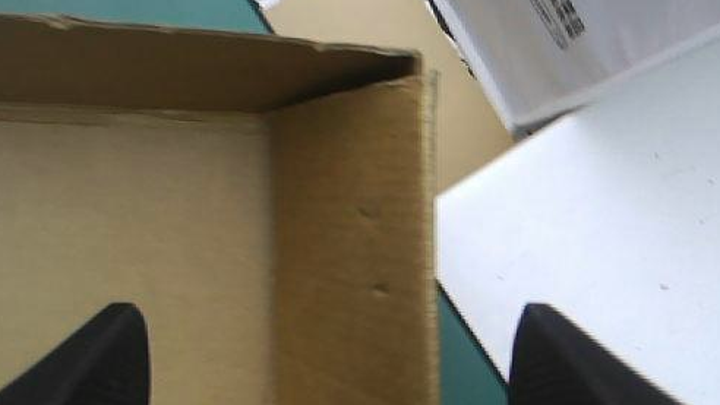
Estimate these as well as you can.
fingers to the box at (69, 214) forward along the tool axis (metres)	0.158
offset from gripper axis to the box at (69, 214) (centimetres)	10.0 left, then 4.6 down
